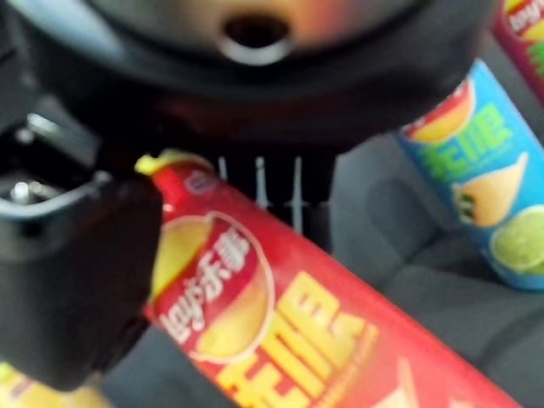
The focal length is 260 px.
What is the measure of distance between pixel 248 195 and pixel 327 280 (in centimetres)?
5.4

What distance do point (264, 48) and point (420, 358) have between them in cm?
8.9

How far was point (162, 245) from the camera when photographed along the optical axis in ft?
0.275

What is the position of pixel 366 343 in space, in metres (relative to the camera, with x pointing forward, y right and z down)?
(0.074, 0.028, 0.038)

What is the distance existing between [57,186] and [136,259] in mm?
25

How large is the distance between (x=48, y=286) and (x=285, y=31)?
77 millimetres

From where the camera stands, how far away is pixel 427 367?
0.073 metres

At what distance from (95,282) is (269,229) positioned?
5.0 cm

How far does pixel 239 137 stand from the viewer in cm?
6.5

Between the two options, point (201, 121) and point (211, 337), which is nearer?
point (201, 121)

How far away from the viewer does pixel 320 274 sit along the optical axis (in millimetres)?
81

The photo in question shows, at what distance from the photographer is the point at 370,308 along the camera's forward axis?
0.259 feet

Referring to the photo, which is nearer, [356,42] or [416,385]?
[356,42]

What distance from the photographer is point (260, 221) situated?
0.087 metres

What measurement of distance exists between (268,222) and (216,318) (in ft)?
0.114

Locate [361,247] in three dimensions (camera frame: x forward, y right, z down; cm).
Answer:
(30.9, 11.0, 4.2)

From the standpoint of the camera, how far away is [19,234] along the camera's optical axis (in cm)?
5.7

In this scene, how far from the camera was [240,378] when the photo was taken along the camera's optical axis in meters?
0.077

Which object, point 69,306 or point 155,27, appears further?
point 69,306

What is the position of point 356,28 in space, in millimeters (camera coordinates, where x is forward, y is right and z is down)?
(45, 15, -33)

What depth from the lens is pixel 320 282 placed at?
0.080m
